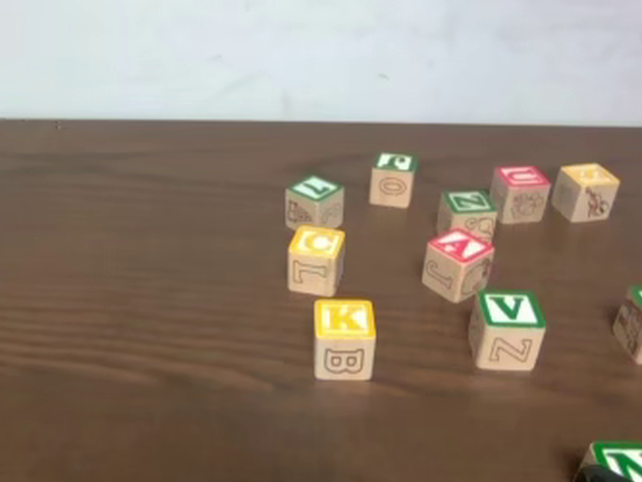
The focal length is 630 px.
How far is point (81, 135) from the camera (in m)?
0.597
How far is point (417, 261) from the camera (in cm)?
41.3
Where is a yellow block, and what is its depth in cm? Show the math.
Pixel: (344, 321)
Opposite edges: (315, 319), (373, 319)
Span in the image = 373 - 315 = 58 px
Actual span ~ 2.9 cm
Depth = focal length * actual span / span in the image = 630 * 2.9 / 58 = 31.5 cm
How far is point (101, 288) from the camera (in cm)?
40.1
